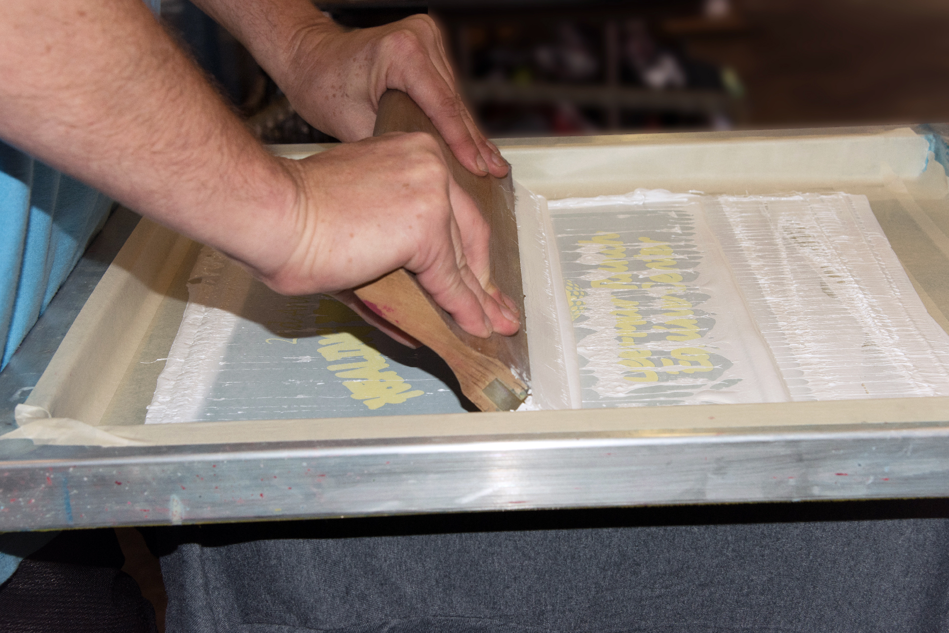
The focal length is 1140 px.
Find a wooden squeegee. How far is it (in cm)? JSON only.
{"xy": [419, 307], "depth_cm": 77.7}
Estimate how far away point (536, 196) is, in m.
1.09
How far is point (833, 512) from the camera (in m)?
0.86
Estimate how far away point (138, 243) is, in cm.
95.0
